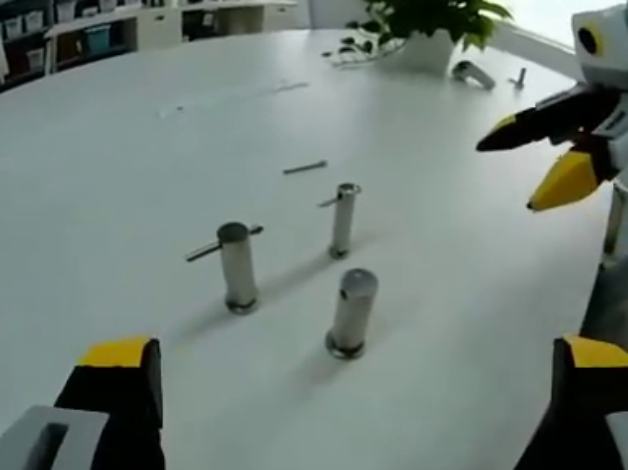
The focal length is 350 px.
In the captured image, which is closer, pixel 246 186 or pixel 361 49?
pixel 246 186

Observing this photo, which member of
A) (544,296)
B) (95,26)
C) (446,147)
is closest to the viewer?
(544,296)

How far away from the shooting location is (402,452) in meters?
0.166

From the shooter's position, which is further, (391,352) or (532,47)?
(532,47)

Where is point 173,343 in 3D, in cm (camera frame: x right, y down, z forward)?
(-9.5, 7.5, 21.2)

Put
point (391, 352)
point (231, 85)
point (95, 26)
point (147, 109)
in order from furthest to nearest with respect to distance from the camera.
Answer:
1. point (95, 26)
2. point (231, 85)
3. point (147, 109)
4. point (391, 352)

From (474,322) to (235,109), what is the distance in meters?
0.450

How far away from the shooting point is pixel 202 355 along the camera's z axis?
0.208m

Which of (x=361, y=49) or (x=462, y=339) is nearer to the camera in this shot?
(x=462, y=339)

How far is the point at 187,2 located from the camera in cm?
287.0

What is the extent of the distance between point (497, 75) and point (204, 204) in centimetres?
107.9

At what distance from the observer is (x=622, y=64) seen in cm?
14.4

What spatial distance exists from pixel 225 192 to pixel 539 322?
31.5 cm

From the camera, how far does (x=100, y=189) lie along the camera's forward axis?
32.9 cm

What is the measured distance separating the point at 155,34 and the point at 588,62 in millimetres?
3011

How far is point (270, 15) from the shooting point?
2847mm

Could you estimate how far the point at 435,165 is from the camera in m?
0.419

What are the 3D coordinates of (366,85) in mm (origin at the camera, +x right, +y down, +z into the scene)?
(106, -309, 662)

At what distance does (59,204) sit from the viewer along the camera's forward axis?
0.304m

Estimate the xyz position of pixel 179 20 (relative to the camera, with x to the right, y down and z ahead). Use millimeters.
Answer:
(-1178, -1727, 2317)

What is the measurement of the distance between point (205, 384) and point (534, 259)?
0.307 m

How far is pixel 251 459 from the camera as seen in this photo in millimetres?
161

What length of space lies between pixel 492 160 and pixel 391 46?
1.845 feet
